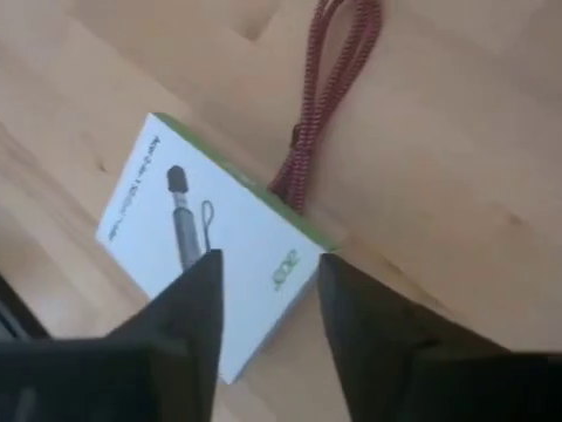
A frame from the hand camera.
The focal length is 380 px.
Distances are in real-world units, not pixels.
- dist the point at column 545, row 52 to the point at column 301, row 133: 9.9 cm.
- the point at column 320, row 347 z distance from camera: 18.5 cm.
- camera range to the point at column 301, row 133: 18.2 cm.
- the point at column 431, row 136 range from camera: 16.8 cm.
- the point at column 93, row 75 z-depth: 23.5 cm.
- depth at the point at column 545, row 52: 15.5 cm.
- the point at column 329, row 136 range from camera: 18.3 cm.
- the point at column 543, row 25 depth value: 15.5 cm.
